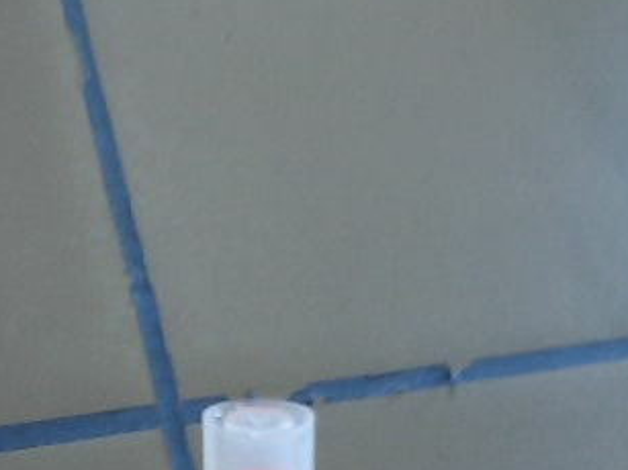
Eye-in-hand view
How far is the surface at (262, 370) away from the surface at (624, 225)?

about 24.5 cm

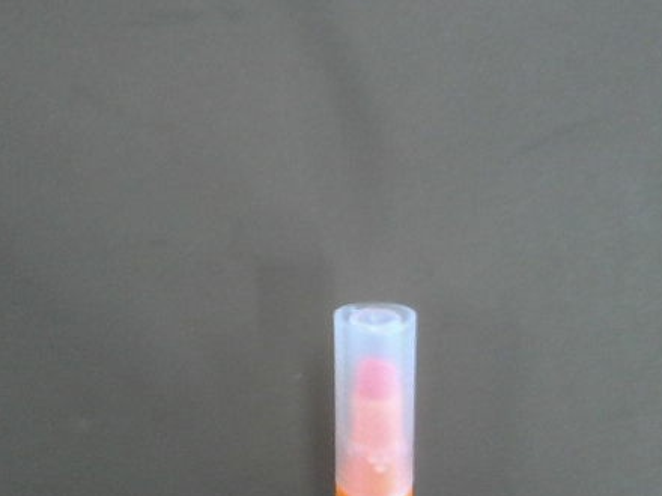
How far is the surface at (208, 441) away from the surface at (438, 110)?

about 9.1 cm

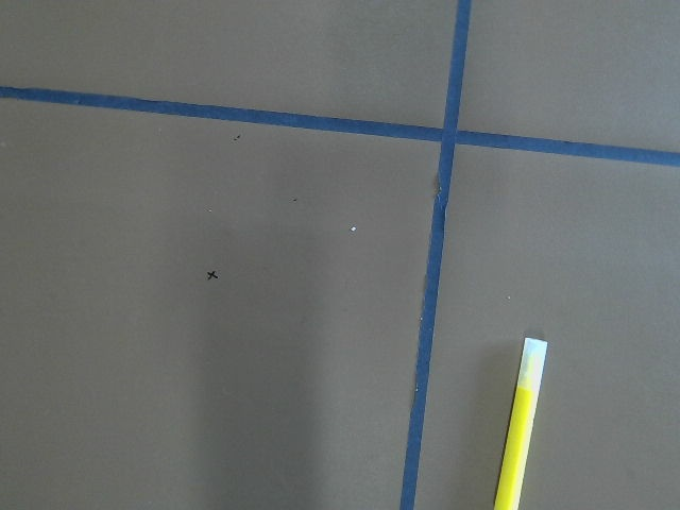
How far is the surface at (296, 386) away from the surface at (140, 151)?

about 21.6 cm

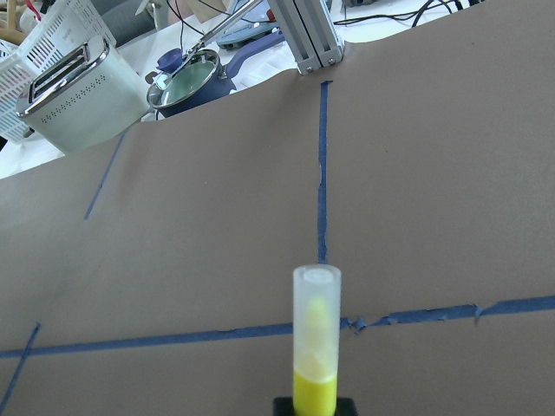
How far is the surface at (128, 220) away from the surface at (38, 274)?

about 17.0 cm

